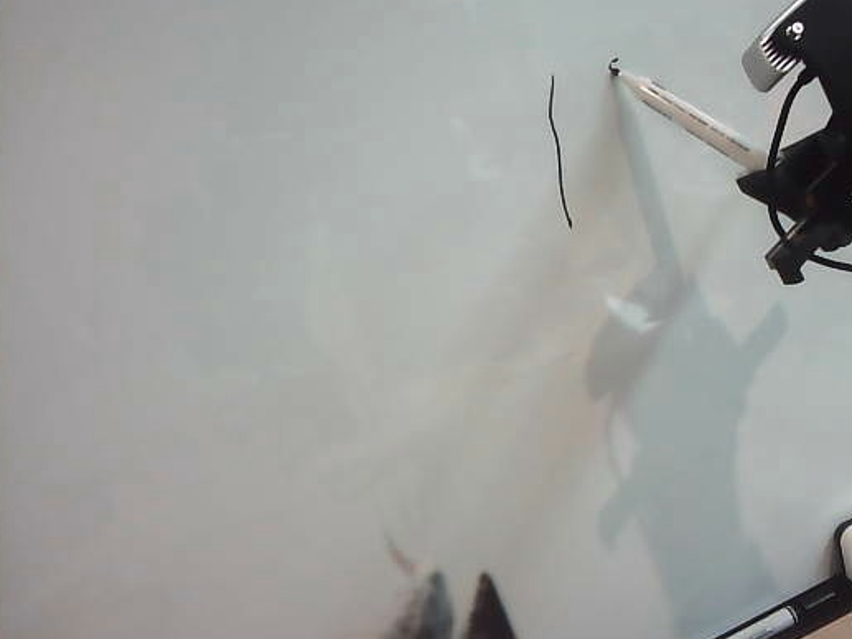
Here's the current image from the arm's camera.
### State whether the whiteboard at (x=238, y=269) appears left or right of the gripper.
Left

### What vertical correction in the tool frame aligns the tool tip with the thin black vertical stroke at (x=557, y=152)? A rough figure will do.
8 cm down

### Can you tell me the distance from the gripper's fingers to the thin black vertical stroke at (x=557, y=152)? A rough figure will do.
44 cm

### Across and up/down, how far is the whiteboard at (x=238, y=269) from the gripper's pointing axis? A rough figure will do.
17 cm left, 13 cm down

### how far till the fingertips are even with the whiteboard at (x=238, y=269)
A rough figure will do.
35 cm

